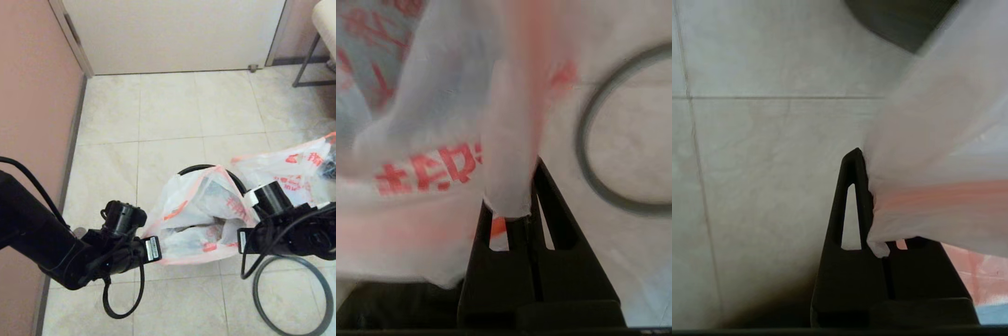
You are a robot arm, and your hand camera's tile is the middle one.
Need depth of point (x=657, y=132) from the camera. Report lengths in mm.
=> Approximately 417 millimeters.
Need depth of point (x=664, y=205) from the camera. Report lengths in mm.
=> Approximately 469 millimeters.
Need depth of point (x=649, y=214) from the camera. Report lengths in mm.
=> Approximately 474 millimeters.
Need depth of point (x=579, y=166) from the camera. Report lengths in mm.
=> Approximately 438 millimeters.
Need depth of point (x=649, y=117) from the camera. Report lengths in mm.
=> Approximately 409 millimeters.
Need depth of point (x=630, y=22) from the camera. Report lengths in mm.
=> Approximately 351 millimeters.
